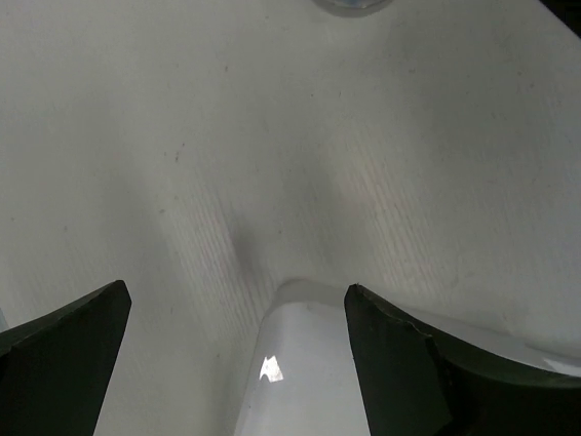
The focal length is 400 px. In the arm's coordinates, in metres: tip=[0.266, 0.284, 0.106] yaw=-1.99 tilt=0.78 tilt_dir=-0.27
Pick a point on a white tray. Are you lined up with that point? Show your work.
White tray: at (314, 406)
Going straight down, the gripper lands at: (263, 260)
Offset right in the image: about 0.033 m
Offset up in the image: about -0.088 m
Image right, in the arm's axes = (cos(yaw), sin(yaw)) = (cos(-1.99), sin(-1.99)) = (-0.407, -0.913)
Image up, in the arm's axes = (-sin(yaw), cos(yaw)) = (0.913, -0.407)
Move = offset right * image right + offset up * image up = 0.033 * (-0.407, -0.913) + (-0.088) * (0.913, -0.407) = (-0.094, 0.006) m
Target = tip + move = (0.266, 0.284) + (-0.094, 0.006) = (0.172, 0.290) m
Length of the move = sqrt((-0.094)^2 + 0.006^2) = 0.094 m
Lined up (within 0.02 m)? 0.094 >= 0.02, so no
